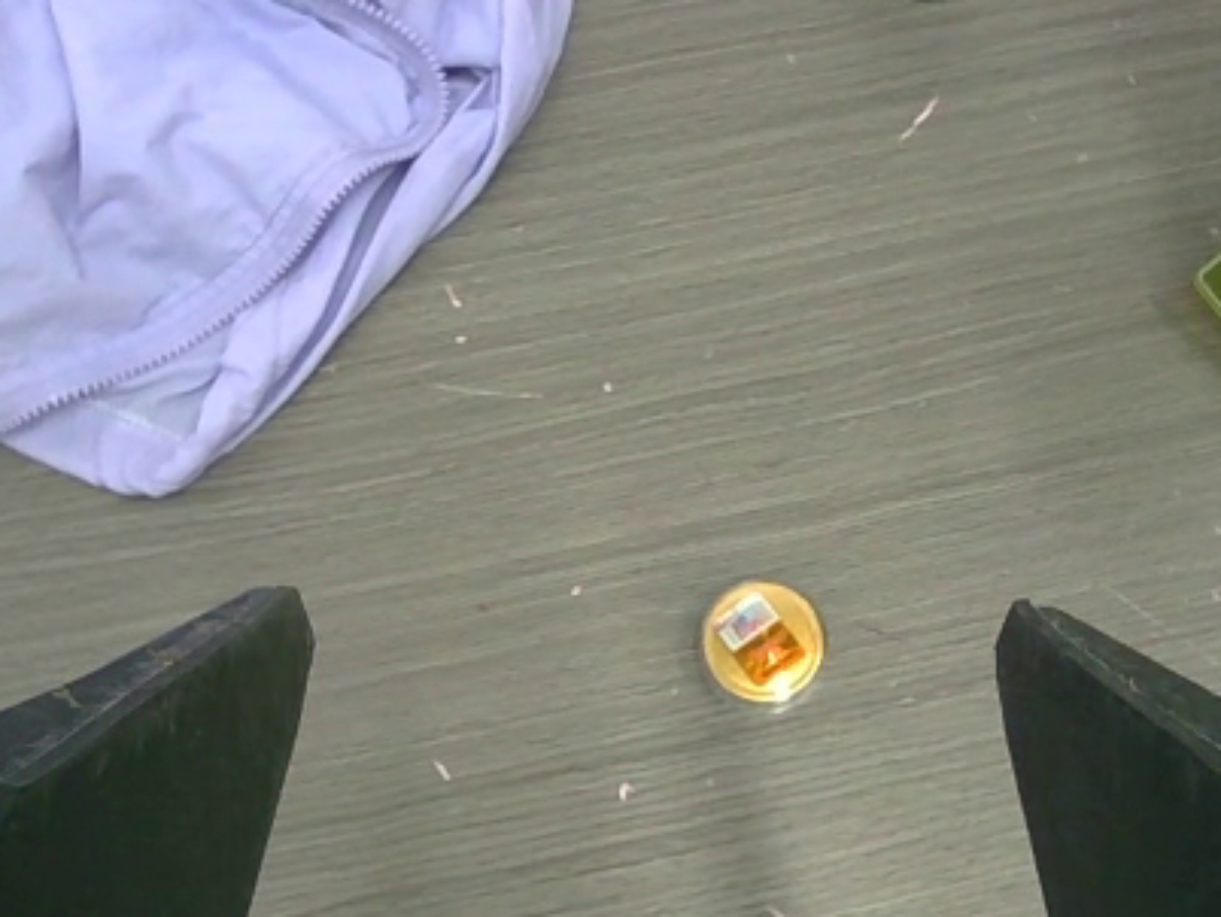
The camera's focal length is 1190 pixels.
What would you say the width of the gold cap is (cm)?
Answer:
roughly 3.7 cm
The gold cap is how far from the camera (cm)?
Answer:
roughly 36.1 cm
